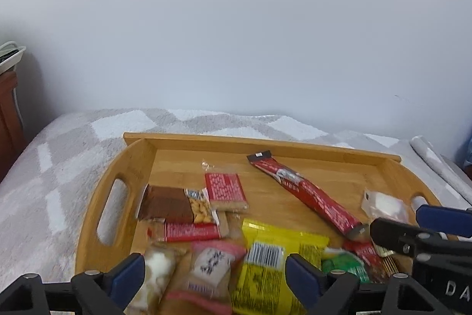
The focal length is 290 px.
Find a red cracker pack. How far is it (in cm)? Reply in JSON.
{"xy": [224, 190], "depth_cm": 28.7}
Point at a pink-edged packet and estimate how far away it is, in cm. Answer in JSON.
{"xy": [212, 272], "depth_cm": 19.9}
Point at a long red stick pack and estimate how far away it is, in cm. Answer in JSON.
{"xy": [306, 194], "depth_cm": 28.2}
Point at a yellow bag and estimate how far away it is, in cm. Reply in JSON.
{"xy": [273, 272], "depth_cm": 20.8}
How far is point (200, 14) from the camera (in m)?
0.382
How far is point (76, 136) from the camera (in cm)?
39.5
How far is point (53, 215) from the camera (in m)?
0.269
